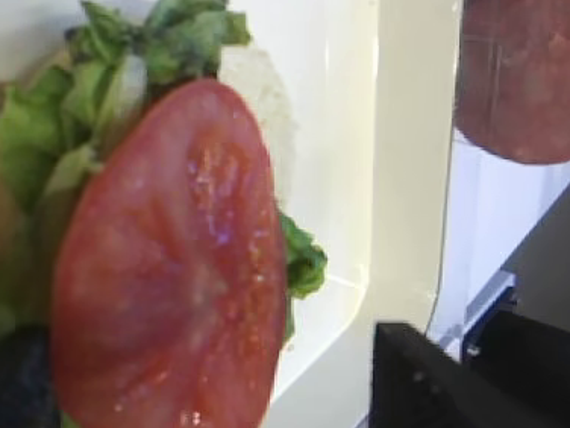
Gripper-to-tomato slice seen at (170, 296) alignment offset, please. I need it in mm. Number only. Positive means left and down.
(8, -12)
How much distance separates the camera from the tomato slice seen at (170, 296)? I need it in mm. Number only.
121
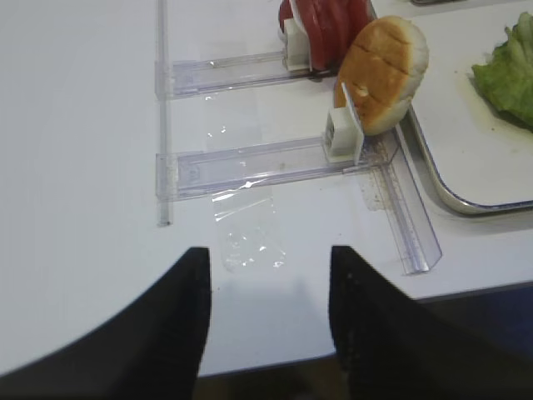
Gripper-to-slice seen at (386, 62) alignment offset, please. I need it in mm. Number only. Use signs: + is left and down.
(-83, -43)
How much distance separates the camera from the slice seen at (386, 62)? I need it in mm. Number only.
285
